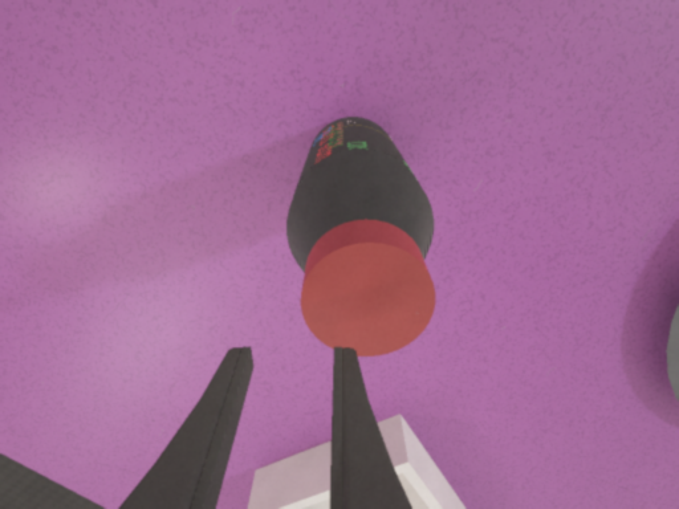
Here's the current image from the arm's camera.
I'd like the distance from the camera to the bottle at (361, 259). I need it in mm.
Around 83 millimeters

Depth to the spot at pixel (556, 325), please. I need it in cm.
Around 25.4 centimeters

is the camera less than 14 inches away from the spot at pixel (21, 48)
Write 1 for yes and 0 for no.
1

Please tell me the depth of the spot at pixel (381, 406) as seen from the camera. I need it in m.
Around 0.286 meters

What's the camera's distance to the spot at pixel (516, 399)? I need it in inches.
Around 11.1 inches

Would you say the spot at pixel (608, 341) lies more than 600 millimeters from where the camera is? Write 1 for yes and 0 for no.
0

